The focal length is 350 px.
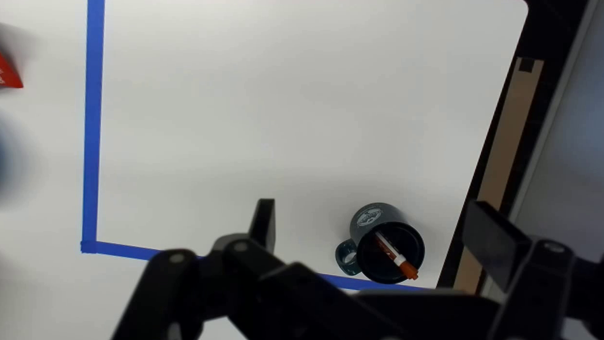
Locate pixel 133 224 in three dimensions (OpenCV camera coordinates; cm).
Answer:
(-28.3, 9.1, 59.6)

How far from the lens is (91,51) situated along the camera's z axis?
0.518 m

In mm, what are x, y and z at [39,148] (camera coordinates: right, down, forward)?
(-411, -33, 556)

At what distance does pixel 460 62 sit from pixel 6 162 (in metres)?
0.722

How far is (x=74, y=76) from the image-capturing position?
0.527 m

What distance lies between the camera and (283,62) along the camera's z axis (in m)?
0.531

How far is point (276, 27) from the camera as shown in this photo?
51.7 cm

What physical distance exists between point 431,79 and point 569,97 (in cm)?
111.8

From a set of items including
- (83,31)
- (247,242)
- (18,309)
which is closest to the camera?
(247,242)

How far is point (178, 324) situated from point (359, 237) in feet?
1.529

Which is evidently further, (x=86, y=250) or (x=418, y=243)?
(x=86, y=250)

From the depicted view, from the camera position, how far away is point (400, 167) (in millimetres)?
584

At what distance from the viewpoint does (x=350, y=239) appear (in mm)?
604

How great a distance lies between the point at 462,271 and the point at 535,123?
69.8cm

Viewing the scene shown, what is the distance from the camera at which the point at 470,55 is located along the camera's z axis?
538 mm

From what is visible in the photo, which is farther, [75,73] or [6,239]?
[6,239]

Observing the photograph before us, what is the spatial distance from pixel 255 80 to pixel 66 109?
0.292 meters

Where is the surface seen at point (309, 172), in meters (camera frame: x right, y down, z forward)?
(0.011, 0.004, 0.581)

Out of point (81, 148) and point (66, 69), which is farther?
point (81, 148)

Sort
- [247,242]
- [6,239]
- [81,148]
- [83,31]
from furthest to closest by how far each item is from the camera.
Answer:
[6,239] → [81,148] → [83,31] → [247,242]

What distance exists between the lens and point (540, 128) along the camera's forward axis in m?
1.420

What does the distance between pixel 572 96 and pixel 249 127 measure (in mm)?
1329

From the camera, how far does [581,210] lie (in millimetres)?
1149
